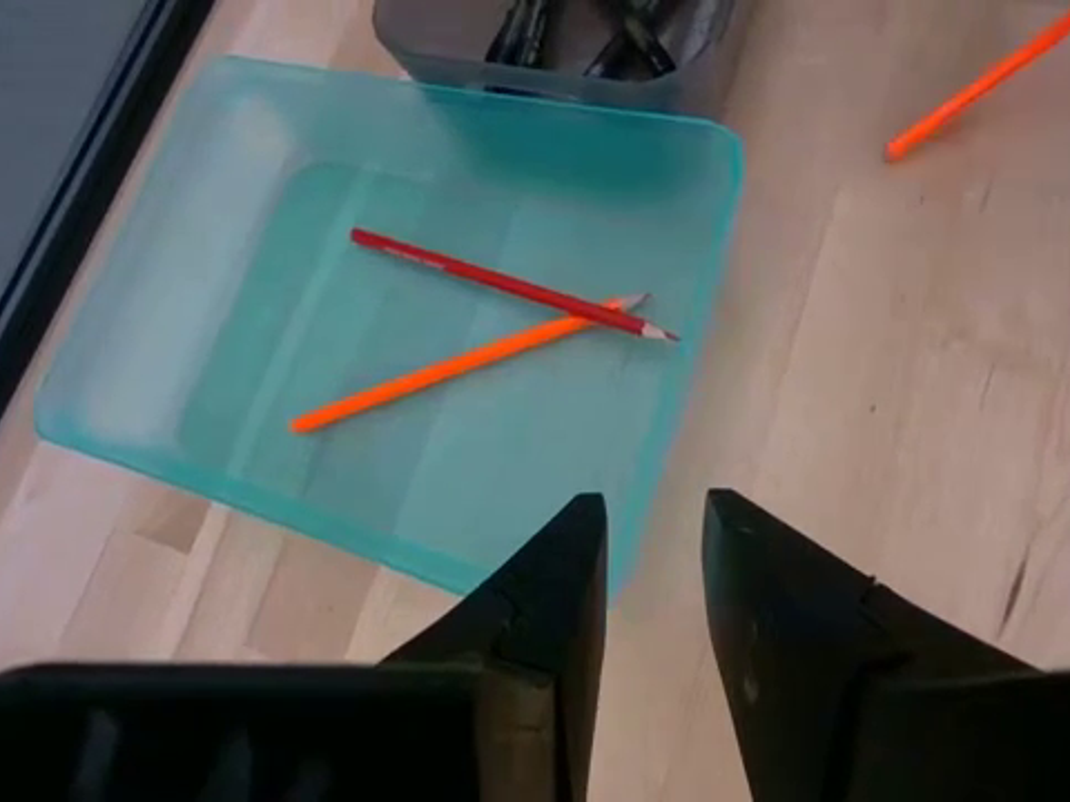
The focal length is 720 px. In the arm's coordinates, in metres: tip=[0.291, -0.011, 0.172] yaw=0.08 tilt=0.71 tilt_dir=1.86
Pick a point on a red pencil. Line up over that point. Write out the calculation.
Red pencil: pixel (373, 241)
Spot straight below the gripper: (688, 614)
Gap right in the picture ≈ -0.142 m
Gap up in the picture ≈ 0.178 m
Picture right, in the arm's axes = (cos(yaw), sin(yaw)) = (cos(0.08), sin(0.08)) = (0.997, 0.080)
Picture up, in the arm's axes = (-sin(yaw), cos(yaw)) = (-0.080, 0.997)
Move = gap right × picture right + gap up × picture up = -0.142 × (0.997, 0.080) + 0.178 × (-0.080, 0.997) = (-0.156, 0.166) m
Goal = tip + move = (0.291, -0.011) + (-0.156, 0.166) = (0.135, 0.155) m
Distance to move = √((-0.156)² + 0.166²) = 0.228 m
Lined up before moving (within 0.02 m)? 0.228 ≥ 0.02, so no
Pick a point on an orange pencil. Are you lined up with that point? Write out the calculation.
Orange pencil: pixel (556, 330)
Spot straight below the gripper: (688, 614)
Gap right in the picture ≈ -0.050 m
Gap up in the picture ≈ 0.121 m
Picture right, in the arm's axes = (cos(yaw), sin(yaw)) = (cos(0.08), sin(0.08)) = (0.997, 0.080)
Picture up, in the arm's axes = (-sin(yaw), cos(yaw)) = (-0.080, 0.997)
Move = gap right × picture right + gap up × picture up = -0.050 × (0.997, 0.080) + 0.121 × (-0.080, 0.997) = (-0.060, 0.117) m
Goal = tip + move = (0.291, -0.011) + (-0.060, 0.117) = (0.231, 0.106) m
Distance to move = √((-0.060)² + 0.117²) = 0.131 m
Lined up (within 0.02 m)? 0.131 ≥ 0.02, so no
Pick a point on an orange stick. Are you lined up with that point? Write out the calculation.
Orange stick: pixel (941, 114)
Spot straight below the gripper: (688, 614)
Gap right in the picture ≈ 0.122 m
Gap up in the picture ≈ 0.203 m
Picture right, in the arm's axes = (cos(yaw), sin(yaw)) = (cos(0.08), sin(0.08)) = (0.997, 0.080)
Picture up, in the arm's axes = (-sin(yaw), cos(yaw)) = (-0.080, 0.997)
Move = gap right × picture right + gap up × picture up = 0.122 × (0.997, 0.080) + 0.203 × (-0.080, 0.997) = (0.105, 0.212) m
Goal = tip + move = (0.291, -0.011) + (0.105, 0.212) = (0.396, 0.201) m
Distance to move = √(0.105² + 0.212²) = 0.237 m
Lined up (within 0.02 m)? 0.237 ≥ 0.02, so no
